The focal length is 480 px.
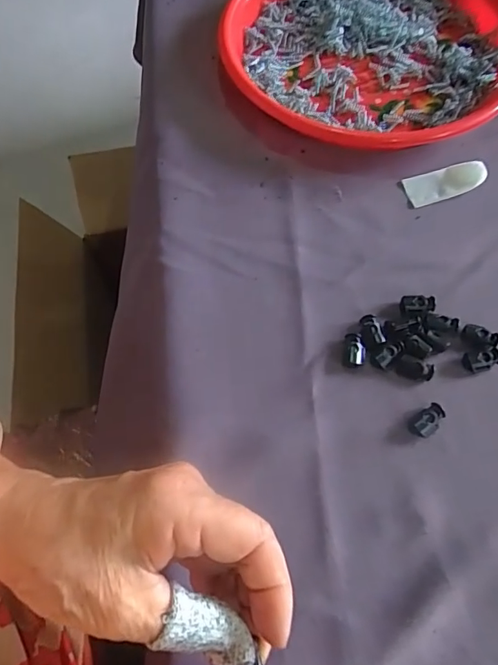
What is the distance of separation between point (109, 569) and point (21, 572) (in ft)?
0.108

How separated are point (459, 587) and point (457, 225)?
0.224 metres

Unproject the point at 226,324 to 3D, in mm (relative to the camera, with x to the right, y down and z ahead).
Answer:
(-14, -5, 307)

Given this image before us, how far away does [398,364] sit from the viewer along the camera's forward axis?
29.1 cm

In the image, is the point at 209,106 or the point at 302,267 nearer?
the point at 302,267

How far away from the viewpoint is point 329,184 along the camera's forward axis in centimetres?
35.2

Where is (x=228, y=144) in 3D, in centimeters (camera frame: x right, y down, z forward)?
(-1.6, -14.4, 37.0)

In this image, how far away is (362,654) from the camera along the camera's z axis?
232 mm

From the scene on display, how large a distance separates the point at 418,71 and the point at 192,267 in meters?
0.246

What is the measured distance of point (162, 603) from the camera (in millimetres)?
186

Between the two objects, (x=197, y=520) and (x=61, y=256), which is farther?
(x=61, y=256)

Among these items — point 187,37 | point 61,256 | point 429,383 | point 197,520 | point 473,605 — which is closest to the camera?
point 197,520

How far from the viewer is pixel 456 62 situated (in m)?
0.377

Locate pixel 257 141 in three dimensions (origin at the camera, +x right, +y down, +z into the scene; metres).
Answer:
(0.006, -0.147, 0.371)

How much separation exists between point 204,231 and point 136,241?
0.051 meters

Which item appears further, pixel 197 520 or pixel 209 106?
pixel 209 106

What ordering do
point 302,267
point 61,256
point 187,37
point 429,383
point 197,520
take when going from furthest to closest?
point 61,256 > point 187,37 > point 302,267 > point 429,383 > point 197,520

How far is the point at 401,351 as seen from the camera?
0.959 feet

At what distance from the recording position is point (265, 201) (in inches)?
13.74

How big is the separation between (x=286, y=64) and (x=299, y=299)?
21.5 cm

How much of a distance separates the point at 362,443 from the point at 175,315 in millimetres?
139

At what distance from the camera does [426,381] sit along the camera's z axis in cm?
28.7

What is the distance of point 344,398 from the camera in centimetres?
28.8
